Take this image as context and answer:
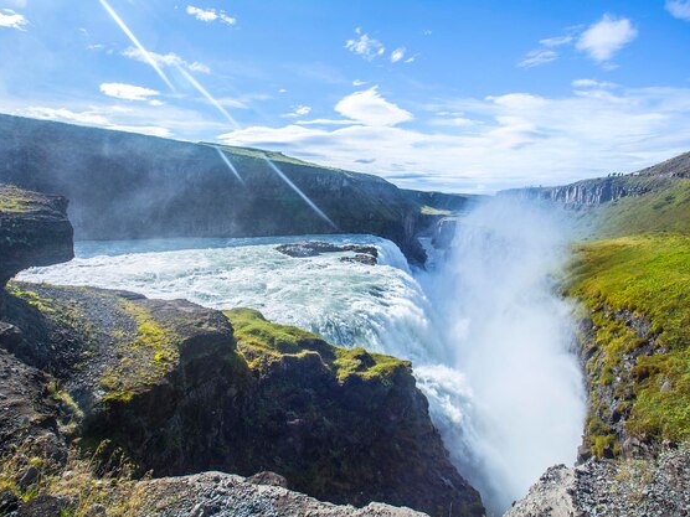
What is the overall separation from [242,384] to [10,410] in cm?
1306

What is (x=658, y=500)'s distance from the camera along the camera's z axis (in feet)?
32.1

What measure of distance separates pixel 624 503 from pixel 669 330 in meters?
25.5

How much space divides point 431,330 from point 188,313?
32.6 m

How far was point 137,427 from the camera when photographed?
48.3 feet

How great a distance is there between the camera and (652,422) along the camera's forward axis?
22116 mm

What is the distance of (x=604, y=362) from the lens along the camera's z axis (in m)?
33.3

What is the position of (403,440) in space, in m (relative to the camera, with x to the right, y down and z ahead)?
(3.84, 11.93, 25.27)

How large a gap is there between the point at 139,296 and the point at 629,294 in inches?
1759

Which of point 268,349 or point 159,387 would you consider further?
point 268,349

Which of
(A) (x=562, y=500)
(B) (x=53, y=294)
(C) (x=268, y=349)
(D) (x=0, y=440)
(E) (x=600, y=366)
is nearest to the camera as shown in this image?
(D) (x=0, y=440)

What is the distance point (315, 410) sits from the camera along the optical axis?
931 inches

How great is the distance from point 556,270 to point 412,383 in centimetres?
5850

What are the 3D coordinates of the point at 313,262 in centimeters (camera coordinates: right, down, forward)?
(-592, 76, 7217)

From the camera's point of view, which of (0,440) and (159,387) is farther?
(159,387)

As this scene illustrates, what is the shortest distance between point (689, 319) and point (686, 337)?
8.01ft

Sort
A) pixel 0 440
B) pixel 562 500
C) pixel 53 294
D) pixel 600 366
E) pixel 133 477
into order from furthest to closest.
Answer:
pixel 600 366 → pixel 53 294 → pixel 133 477 → pixel 562 500 → pixel 0 440

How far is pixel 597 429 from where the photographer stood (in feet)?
90.8

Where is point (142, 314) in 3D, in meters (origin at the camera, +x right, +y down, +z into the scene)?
(-11.12, 3.08, 21.16)

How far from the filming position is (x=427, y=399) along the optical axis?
3111 centimetres

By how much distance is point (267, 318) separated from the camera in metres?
37.8

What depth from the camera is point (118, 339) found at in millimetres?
17991
